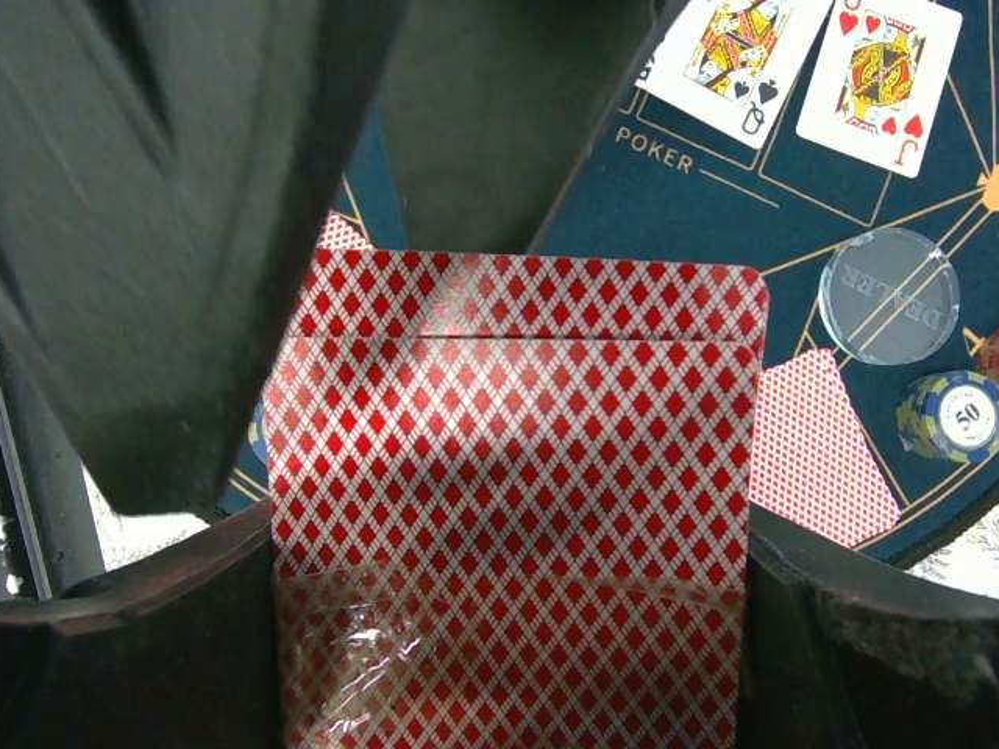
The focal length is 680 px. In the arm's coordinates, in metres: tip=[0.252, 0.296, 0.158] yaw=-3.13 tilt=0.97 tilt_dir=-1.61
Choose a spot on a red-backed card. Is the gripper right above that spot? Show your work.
Red-backed card: pixel (817, 479)
Spot straight below the gripper: (505, 464)
Error right in the picture ≈ 0.151 m
Error up in the picture ≈ -0.013 m
Picture right, in the arm's axes = (cos(yaw), sin(yaw)) = (cos(-3.13), sin(-3.13)) = (-1.000, -0.012)
Picture up, in the arm's axes = (-sin(yaw), cos(yaw)) = (0.012, -1.000)
Move = error right × picture right + error up × picture up = 0.151 × (-1.000, -0.012) + (-0.013) × (0.012, -1.000) = (-0.151, 0.011) m
Goal = tip + move = (0.252, 0.296) + (-0.151, 0.011) = (0.101, 0.307) m
Distance to move = √((-0.151)² + 0.011²) = 0.151 m
Lined up (within 0.02 m)? 0.151 ≥ 0.02, so no
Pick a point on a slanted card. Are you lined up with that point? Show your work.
Slanted card: pixel (890, 38)
Spot straight below the gripper: (505, 464)
Error right in the picture ≈ 0.195 m
Error up in the picture ≈ 0.199 m
Picture right, in the arm's axes = (cos(yaw), sin(yaw)) = (cos(-3.13), sin(-3.13)) = (-1.000, -0.012)
Picture up, in the arm's axes = (-sin(yaw), cos(yaw)) = (0.012, -1.000)
Move = error right × picture right + error up × picture up = 0.195 × (-1.000, -0.012) + 0.199 × (0.012, -1.000) = (-0.193, -0.201) m
Goal = tip + move = (0.252, 0.296) + (-0.193, -0.201) = (0.059, 0.095) m
Distance to move = √((-0.193)² + (-0.201)²) = 0.279 m
Lined up (within 0.02 m)? 0.279 ≥ 0.02, so no
